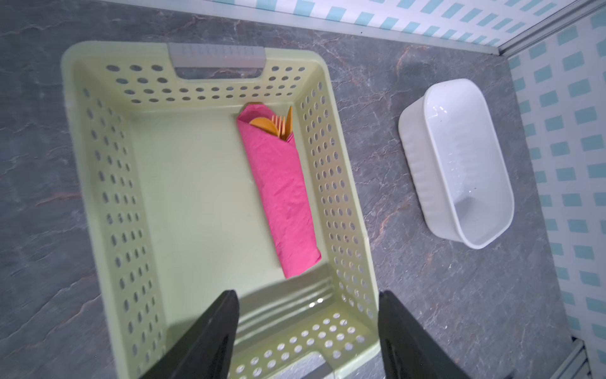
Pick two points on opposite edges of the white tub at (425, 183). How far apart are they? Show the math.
Real size ~ 17.0 cm
Edge pixels: (412, 179), (502, 153)
Apparent size = sqrt((502 - 412)**2 + (179 - 153)**2) = 94 px
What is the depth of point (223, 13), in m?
0.298
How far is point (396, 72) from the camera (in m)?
0.386
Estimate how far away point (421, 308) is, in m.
0.348
